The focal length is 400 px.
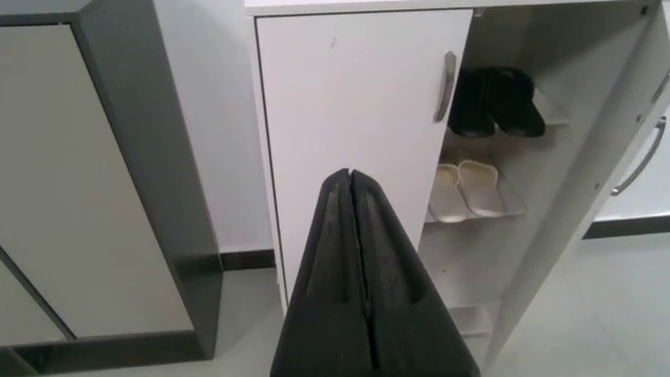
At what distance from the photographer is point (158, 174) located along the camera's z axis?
2.006 ft

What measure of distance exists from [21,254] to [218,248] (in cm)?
46.0

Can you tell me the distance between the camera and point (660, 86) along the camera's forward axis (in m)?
0.47

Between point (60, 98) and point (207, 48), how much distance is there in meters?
0.30

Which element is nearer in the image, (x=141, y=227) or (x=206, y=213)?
(x=141, y=227)

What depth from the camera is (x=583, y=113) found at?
59.3 centimetres

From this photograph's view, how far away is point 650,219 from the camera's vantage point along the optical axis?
1.17 metres

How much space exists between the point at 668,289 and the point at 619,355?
0.27 m

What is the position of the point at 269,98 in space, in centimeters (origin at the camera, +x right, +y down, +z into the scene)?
(-7.9, -10.7, 48.0)

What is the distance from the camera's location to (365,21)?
17.22 inches

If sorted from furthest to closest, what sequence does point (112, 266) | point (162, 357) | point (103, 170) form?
point (162, 357), point (112, 266), point (103, 170)

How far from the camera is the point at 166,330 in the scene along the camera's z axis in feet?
2.54

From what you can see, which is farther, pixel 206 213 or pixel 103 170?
pixel 206 213

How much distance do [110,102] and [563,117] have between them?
2.080 feet

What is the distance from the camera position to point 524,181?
2.475 feet

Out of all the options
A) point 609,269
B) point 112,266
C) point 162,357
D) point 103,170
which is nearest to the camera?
point 103,170

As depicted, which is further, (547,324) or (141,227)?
(547,324)

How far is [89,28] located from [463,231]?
0.84 metres

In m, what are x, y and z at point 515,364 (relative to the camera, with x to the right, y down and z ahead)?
(0.398, 0.391, 0.897)

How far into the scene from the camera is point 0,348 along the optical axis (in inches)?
29.75

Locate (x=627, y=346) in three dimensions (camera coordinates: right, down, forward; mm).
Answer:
(661, 359, 930)

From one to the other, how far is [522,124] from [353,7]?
327mm

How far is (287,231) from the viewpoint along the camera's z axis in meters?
0.63
